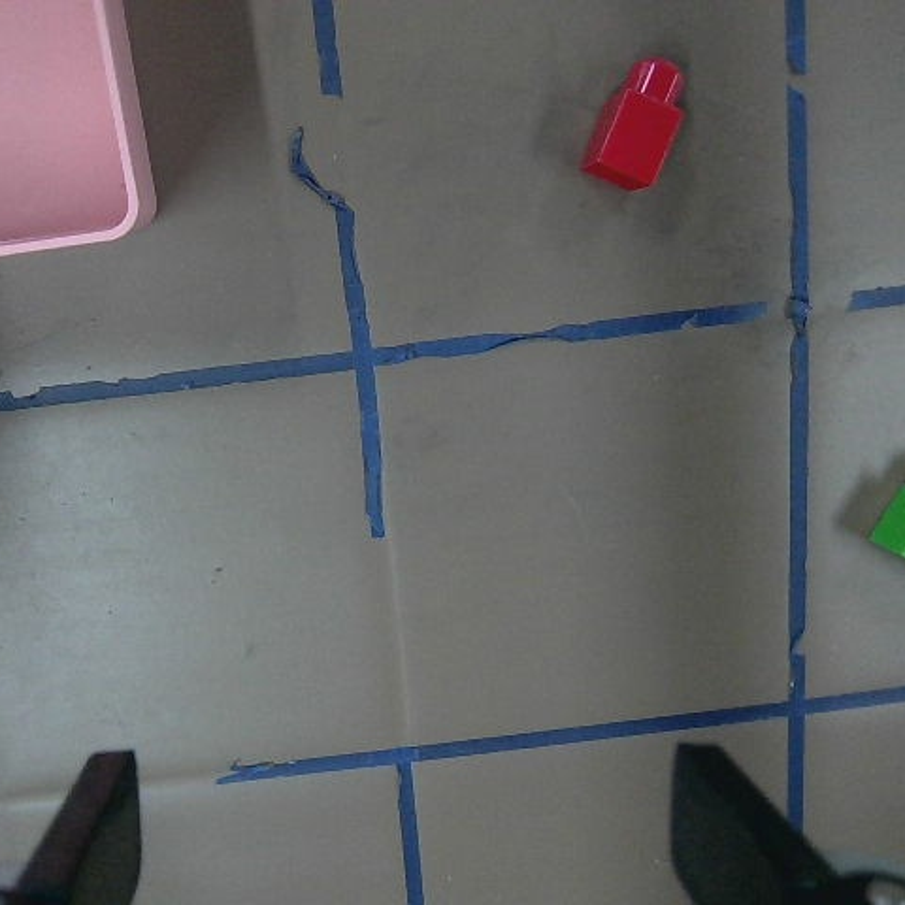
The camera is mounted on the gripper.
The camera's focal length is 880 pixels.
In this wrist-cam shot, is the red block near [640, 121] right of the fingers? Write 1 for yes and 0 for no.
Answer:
1
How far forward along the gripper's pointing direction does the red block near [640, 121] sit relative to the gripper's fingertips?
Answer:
around 285 mm
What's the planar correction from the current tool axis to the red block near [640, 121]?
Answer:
right 134 mm / up 187 mm
